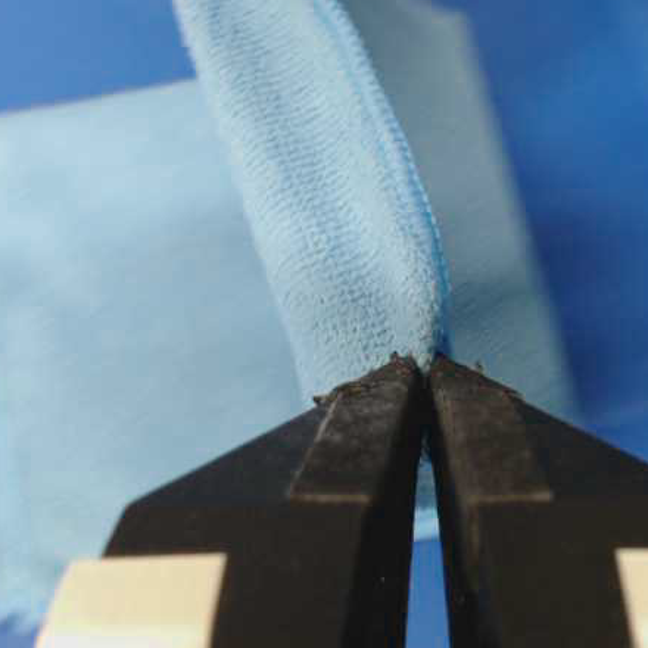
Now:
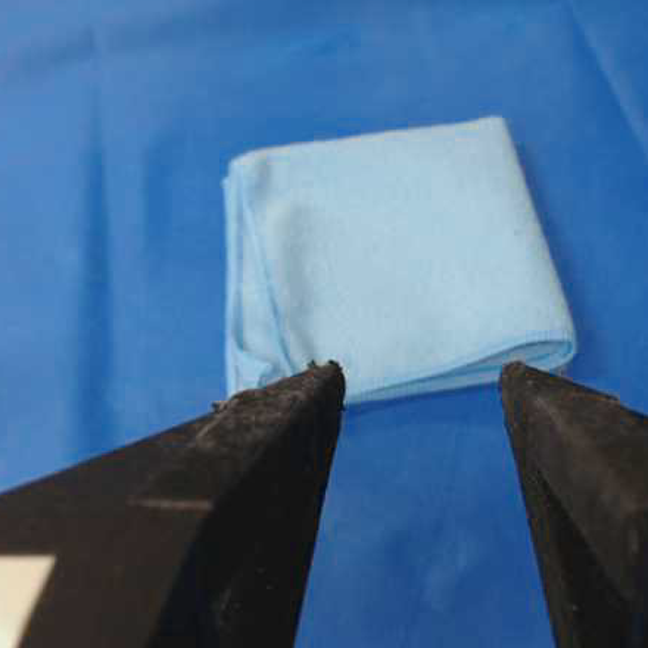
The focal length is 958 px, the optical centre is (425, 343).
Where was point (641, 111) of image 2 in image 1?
[643, 6]
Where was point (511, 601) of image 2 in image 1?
out of view
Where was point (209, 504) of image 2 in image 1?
on the gripper
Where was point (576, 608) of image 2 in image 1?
on the gripper
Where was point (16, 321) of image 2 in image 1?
out of view
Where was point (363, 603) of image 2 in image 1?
out of view
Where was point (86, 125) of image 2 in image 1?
out of view
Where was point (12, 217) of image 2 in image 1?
out of view
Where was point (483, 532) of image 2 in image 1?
out of view
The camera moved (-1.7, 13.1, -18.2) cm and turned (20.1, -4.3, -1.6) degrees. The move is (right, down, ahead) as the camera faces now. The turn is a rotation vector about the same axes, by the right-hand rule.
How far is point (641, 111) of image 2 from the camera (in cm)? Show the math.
In image 1: (643, 6)
Lens distortion: small
Corrected for the turn = (643, 6) rotated by (-20.1, 4.3, 1.6) degrees = (711, 359)
Parallax in y = 359 − 111 = 248 px
Pixels from centre = 359 − 343 = 16 px
Depth = (focal length × move down − pixels from centre × move ahead) ÷ parallax = (958 × 13.1 − 16 × (-18.2)) ÷ 248 = (12549.8 − (-291.2)) ÷ 248 = 12841 ÷ 248 = 51.8 cm
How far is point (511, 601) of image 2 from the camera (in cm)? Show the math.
In image 1: out of view, so can't triangulate
Depth ≈ 36.0 cm
